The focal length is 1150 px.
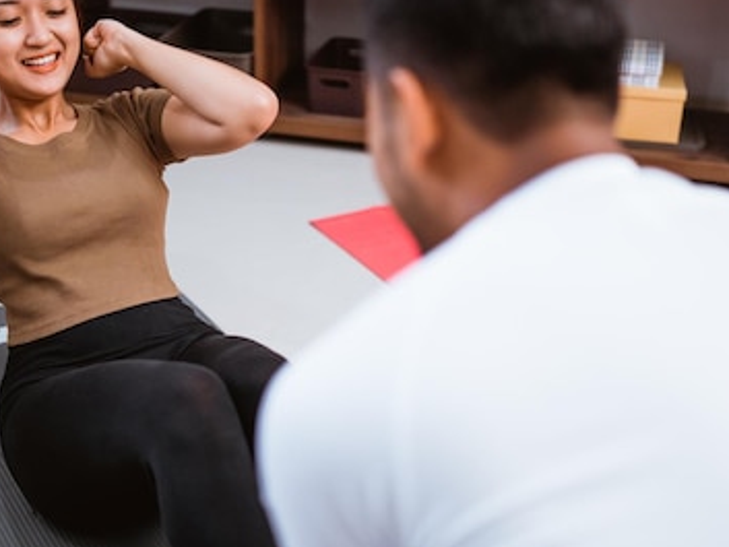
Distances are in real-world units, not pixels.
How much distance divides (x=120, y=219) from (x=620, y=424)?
1061 millimetres

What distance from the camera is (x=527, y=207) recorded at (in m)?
0.70

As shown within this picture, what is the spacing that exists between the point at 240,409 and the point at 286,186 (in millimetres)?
1500

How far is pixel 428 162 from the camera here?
767mm

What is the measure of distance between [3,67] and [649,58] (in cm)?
185

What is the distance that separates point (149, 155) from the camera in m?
1.65

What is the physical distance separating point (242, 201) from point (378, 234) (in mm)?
391

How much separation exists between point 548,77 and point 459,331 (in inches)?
7.0

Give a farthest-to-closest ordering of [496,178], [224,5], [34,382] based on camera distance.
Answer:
[224,5] > [34,382] > [496,178]

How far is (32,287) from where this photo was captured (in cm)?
153

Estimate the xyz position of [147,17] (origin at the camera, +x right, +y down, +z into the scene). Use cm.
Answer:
(-66, -78, 348)

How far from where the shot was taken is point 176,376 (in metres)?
1.35

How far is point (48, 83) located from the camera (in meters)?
1.55

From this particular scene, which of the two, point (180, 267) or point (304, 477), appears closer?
point (304, 477)

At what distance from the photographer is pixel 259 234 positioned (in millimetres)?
2655

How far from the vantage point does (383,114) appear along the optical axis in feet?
2.57

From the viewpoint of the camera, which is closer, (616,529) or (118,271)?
(616,529)

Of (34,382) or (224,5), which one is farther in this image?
(224,5)

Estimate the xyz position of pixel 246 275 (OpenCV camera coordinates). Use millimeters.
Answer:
(-253, 4, 2453)

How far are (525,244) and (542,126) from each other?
10 centimetres

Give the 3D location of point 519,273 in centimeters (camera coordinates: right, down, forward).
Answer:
(9, 0, 66)

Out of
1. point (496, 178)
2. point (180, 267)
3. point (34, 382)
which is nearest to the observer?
point (496, 178)

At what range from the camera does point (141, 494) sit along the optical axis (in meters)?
1.43
